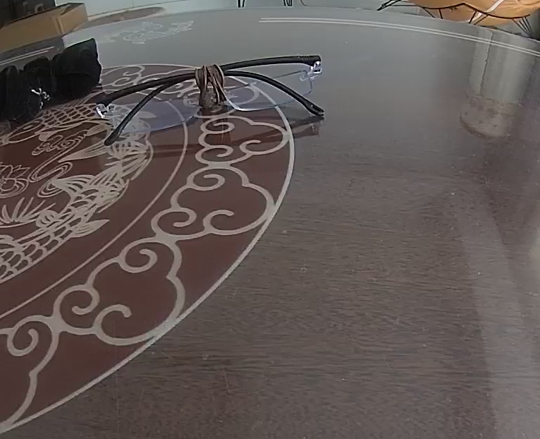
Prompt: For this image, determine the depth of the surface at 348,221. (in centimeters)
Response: About 17.7 cm

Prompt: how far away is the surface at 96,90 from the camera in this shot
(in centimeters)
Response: About 31.5 cm

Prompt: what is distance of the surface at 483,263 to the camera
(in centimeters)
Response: About 15.7 cm

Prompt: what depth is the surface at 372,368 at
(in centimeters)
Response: About 12.5 cm

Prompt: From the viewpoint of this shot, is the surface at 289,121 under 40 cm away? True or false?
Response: True

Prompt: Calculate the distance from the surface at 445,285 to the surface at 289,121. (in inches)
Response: About 5.4 in

